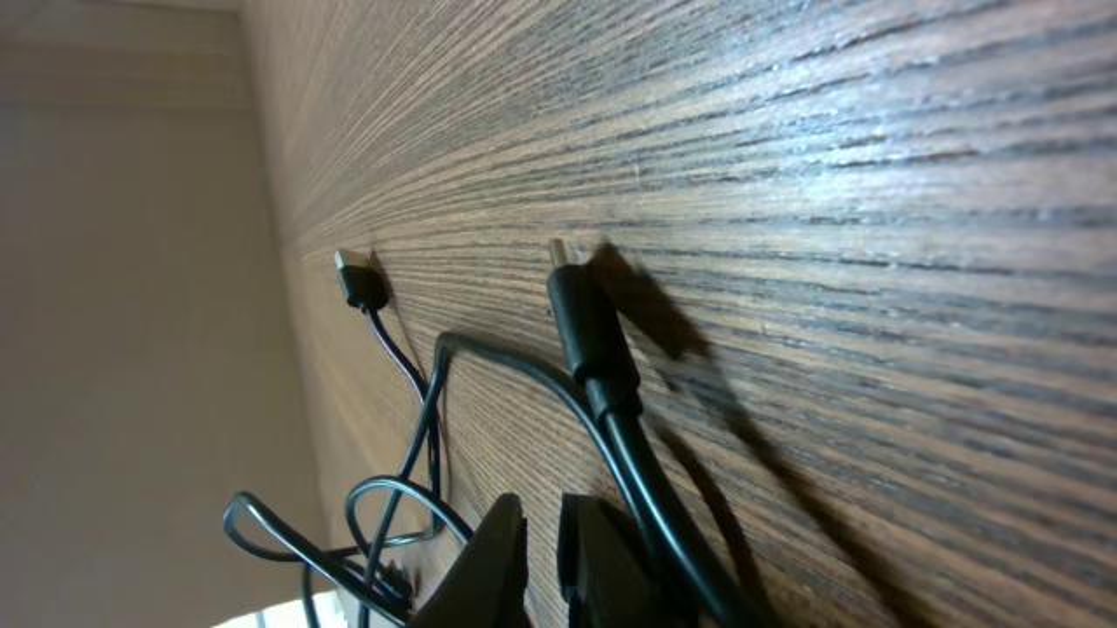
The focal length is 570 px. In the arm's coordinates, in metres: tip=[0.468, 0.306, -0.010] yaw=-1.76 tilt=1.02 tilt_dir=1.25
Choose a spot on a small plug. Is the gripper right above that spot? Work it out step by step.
Small plug: pixel (362, 281)
Where the gripper would land: (582, 508)
Offset right in the picture ≈ -0.131 m
Offset up in the picture ≈ 0.010 m
Picture right, in the arm's axes = (cos(yaw), sin(yaw)) = (cos(-1.76), sin(-1.76)) = (-0.188, -0.982)
Picture up, in the arm's axes = (-sin(yaw), cos(yaw)) = (0.982, -0.188)
Move = offset right × picture right + offset up × picture up = -0.131 × (-0.188, -0.982) + 0.010 × (0.982, -0.188) = (0.034, 0.127) m
New position = tip + move = (0.468, 0.306) + (0.034, 0.127) = (0.502, 0.433) m
Distance to move = √(0.034² + 0.127²) = 0.131 m
Lined up (within 0.02 m)? 0.131 ≥ 0.02, so no
